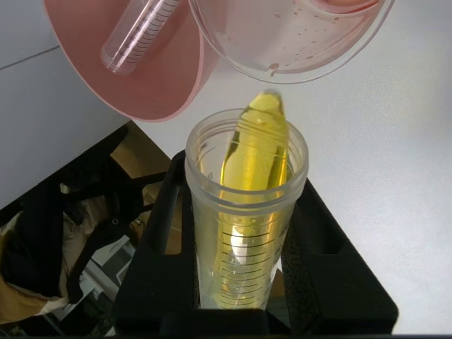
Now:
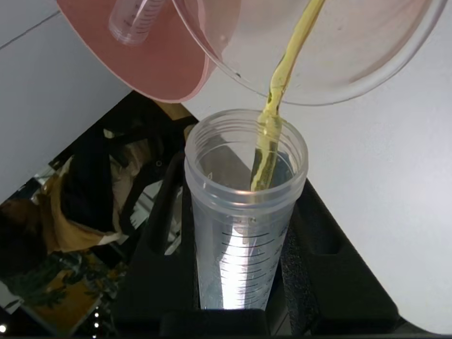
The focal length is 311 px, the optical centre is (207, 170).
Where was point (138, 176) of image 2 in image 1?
[92, 236]
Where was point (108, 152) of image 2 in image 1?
[62, 208]
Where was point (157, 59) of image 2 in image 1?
[144, 87]
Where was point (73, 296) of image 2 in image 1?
out of view
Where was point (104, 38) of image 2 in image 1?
[95, 66]
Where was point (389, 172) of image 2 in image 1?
[350, 194]
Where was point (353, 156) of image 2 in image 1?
[318, 181]
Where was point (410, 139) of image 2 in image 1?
[366, 160]
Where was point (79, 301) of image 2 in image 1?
out of view
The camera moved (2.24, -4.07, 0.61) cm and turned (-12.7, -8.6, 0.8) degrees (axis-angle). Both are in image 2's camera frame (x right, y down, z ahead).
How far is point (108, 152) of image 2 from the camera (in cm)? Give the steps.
Same point in image 1: (62, 208)
Lens distortion: small
With the camera's turn undone = (62, 208) rotated by (12.7, 8.6, -0.8) degrees = (116, 140)
Shift in y = 140 - 152 = -12 px
Pixels from centre = 140 - 170 = -30 px
Depth = (focal length * move down - pixels from centre * move ahead) / shift = (311 * (-4.07) - (-30) * 0.61) / (-12) = (-1265.77 - (-18.3)) / (-12) = -1247.47 / (-12) = 104.0 cm
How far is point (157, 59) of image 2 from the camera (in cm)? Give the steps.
Same point in image 1: (144, 87)
Lens distortion: small
With the camera's turn undone = (144, 87) rotated by (12.7, 8.6, -0.8) degrees = (187, 10)
Shift in y = 10 - 59 = -49 px
Pixels from centre = 10 - 170 = -160 px
Depth = (focal length * move down - pixels from centre * move ahead) / shift = (311 * (-4.07) - (-160) * 0.61) / (-49) = (-1265.77 - (-97.6)) / (-49) = -1168.17 / (-49) = 23.8 cm
